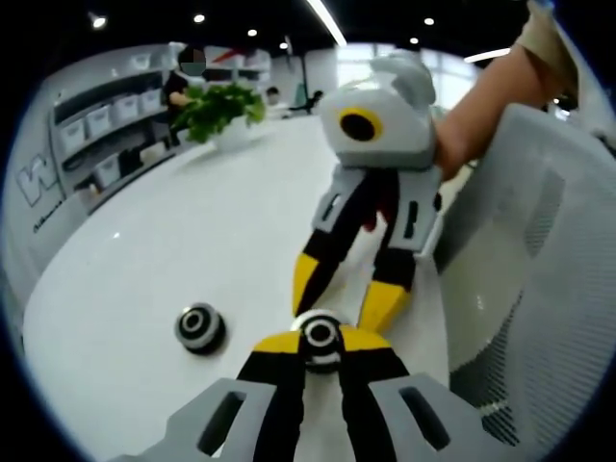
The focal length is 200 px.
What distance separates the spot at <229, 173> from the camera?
Roughly 45.4 cm from the viewpoint.
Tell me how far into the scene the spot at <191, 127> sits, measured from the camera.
I'd estimate 56.9 cm.
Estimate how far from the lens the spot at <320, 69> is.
That's 361.3 cm.
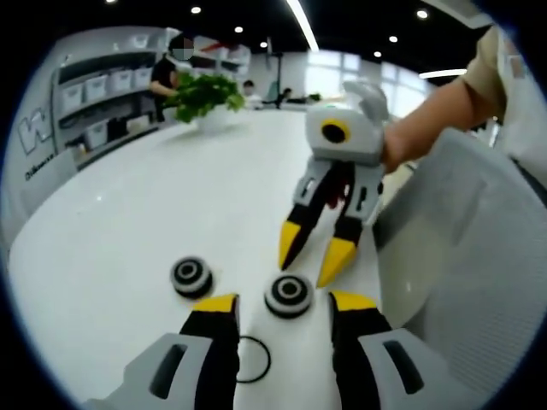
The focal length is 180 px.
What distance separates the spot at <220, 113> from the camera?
Roughly 67.1 cm from the viewpoint.
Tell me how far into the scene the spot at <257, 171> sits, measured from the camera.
I'd estimate 37.6 cm.
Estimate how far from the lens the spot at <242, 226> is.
That's 23.5 cm.
